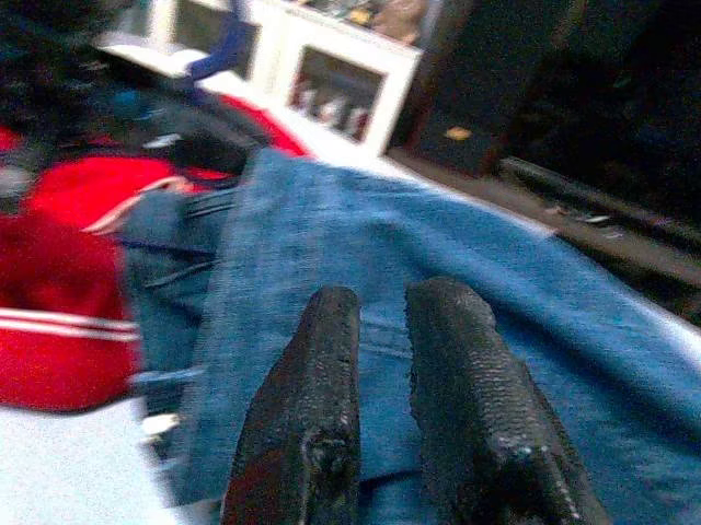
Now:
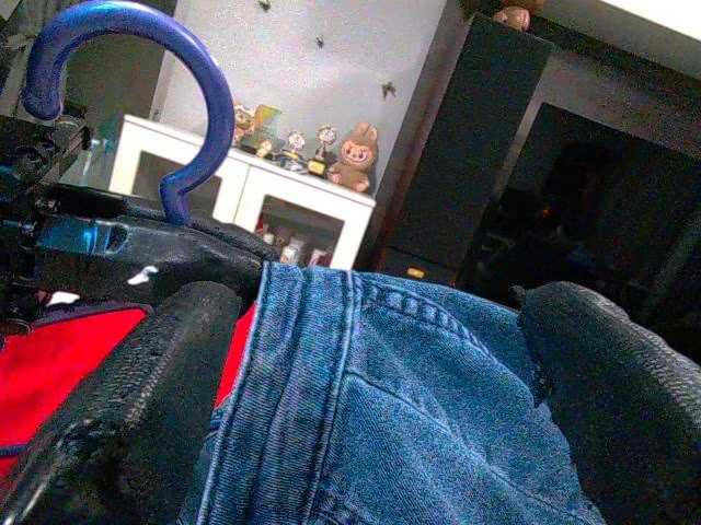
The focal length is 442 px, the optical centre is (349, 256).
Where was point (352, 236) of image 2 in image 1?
[393, 93]
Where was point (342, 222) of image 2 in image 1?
[385, 75]
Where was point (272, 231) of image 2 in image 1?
[312, 87]
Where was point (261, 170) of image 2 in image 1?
[299, 17]
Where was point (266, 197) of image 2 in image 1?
[306, 49]
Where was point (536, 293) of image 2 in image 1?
on the gripper
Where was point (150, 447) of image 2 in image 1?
on the gripper
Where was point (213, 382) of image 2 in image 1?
on the gripper
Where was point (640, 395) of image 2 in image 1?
on the gripper
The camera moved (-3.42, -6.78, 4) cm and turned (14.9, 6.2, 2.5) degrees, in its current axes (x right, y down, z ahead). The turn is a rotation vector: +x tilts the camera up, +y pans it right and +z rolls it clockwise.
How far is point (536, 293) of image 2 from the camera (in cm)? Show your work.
Match in image 1: it moves with the camera, so can't triangulate
Depth by eye ≈ 9.9 cm
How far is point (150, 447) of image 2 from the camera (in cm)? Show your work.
Match in image 1: it moves with the camera, so can't triangulate
Depth by eye ≈ 6.2 cm
